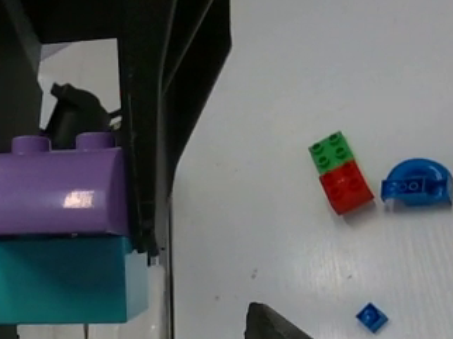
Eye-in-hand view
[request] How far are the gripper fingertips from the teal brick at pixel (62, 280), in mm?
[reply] Approx. 37mm.
